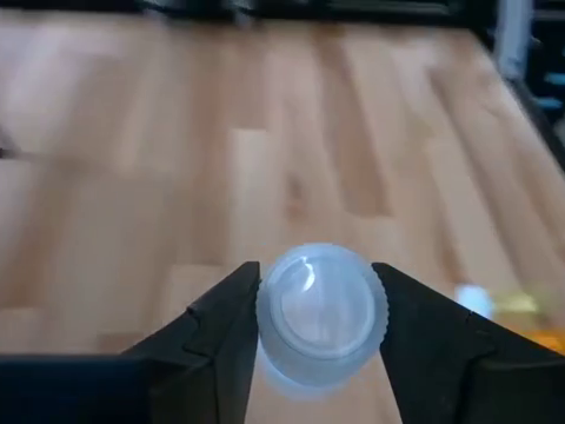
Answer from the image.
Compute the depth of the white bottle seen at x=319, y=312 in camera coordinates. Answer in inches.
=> Approximately 3.5 in
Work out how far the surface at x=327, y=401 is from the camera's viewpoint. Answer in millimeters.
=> Approximately 237 mm
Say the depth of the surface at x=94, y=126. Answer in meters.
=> Approximately 0.366 m
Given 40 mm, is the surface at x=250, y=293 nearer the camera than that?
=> No
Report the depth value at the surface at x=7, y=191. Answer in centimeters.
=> Approximately 31.5 cm
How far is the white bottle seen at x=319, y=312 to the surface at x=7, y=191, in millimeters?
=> Approximately 329 mm
